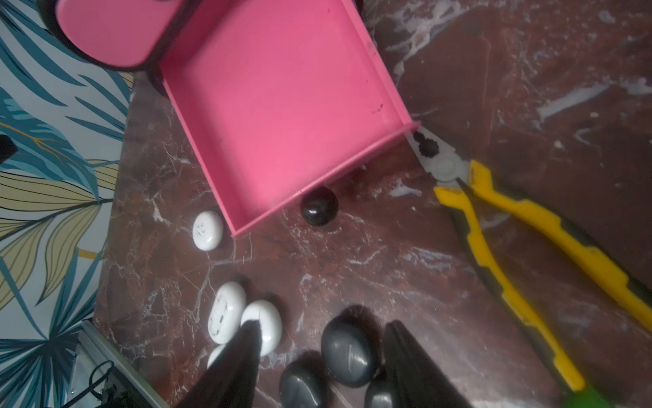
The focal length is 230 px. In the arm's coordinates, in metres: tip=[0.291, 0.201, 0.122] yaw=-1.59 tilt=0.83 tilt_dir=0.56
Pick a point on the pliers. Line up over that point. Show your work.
Pliers: pixel (481, 249)
Where the gripper would land: (391, 291)
Error right in the picture ≈ 0.063 m
Error up in the picture ≈ 0.032 m
Picture right, in the arm's axes = (cos(yaw), sin(yaw)) = (cos(-1.59), sin(-1.59)) = (-0.019, -1.000)
Picture up, in the arm's axes = (-sin(yaw), cos(yaw)) = (1.000, -0.019)
Move = error right × picture right + error up × picture up = 0.063 × (-0.019, -1.000) + 0.032 × (1.000, -0.019) = (0.031, -0.064) m
Target = tip + move = (0.291, 0.201) + (0.031, -0.064) = (0.322, 0.137) m
Length of the move = √(0.031² + (-0.064)²) = 0.071 m
Already lined up (within 0.02 m)? 0.071 ≥ 0.02, so no
